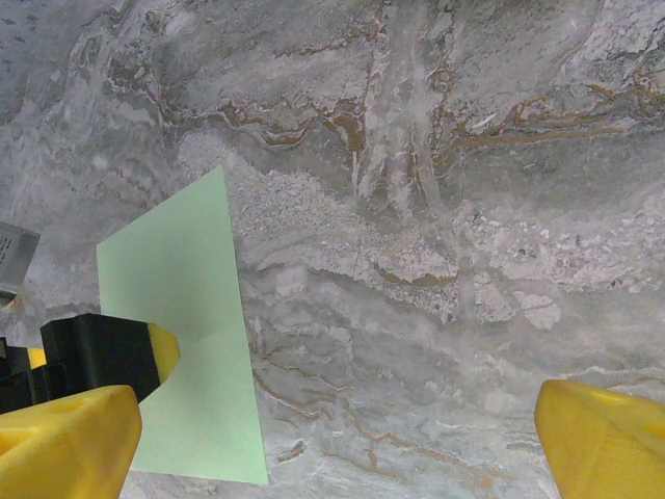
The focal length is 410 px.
Relative to the end effector, the sheet at (192, 312) falls on the left.
From the lens, the sheet at (192, 312) is about 27.9 cm away.
